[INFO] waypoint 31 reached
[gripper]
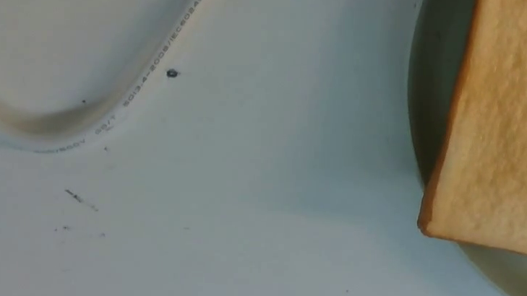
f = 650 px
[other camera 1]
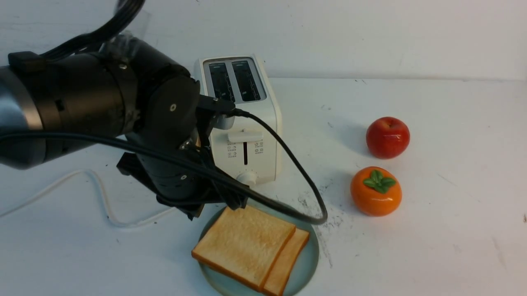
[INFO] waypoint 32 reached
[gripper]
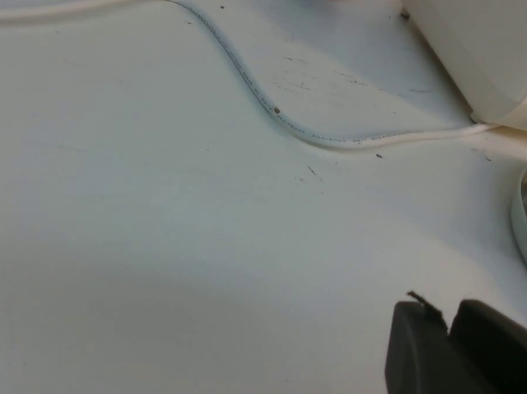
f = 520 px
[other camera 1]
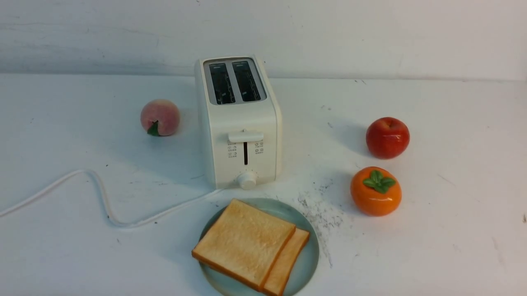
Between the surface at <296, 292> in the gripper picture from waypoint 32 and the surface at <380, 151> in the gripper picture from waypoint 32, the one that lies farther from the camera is the surface at <380, 151> in the gripper picture from waypoint 32.
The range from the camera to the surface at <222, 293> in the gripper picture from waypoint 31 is 25.3 cm.
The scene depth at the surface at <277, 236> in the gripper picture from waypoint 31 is 24.6 cm.
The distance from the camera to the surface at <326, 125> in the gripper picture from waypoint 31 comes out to 23.9 cm.
